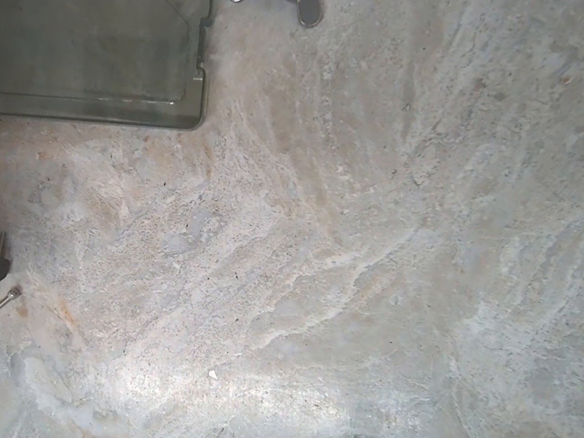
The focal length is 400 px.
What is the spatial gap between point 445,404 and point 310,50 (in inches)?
9.20

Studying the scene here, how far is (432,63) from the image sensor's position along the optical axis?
0.282 meters

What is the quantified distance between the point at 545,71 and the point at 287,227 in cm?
17.2

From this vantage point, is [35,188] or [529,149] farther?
[35,188]

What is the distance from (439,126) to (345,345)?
0.145m

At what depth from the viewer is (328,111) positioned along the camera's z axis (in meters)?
0.286

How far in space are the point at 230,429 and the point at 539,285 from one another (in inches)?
8.58

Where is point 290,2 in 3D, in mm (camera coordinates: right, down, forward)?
(-5, -138, 288)

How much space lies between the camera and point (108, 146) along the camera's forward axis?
29.6cm

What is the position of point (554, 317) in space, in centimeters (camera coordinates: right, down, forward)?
(15.0, 5.5, 27.8)

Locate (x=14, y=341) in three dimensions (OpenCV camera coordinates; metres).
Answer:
(-0.237, 0.098, 0.300)

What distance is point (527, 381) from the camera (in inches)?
10.97

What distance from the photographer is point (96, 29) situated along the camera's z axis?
29.7cm

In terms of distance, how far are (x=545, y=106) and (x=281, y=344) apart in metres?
0.211

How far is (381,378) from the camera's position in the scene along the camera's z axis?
0.283 meters

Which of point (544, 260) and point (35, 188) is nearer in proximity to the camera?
point (544, 260)

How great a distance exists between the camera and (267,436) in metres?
0.287

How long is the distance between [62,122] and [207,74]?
125 millimetres

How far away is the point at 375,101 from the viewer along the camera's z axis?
11.20 inches

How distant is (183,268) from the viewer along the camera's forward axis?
0.292m

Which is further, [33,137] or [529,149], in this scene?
[33,137]
